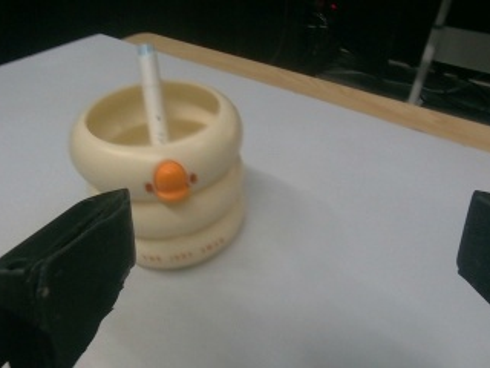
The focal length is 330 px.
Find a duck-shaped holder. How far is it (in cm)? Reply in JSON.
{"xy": [181, 175], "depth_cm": 17.1}
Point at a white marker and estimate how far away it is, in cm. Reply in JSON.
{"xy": [150, 72], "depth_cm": 21.3}
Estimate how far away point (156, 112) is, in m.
0.21
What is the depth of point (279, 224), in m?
0.26
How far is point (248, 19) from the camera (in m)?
1.49
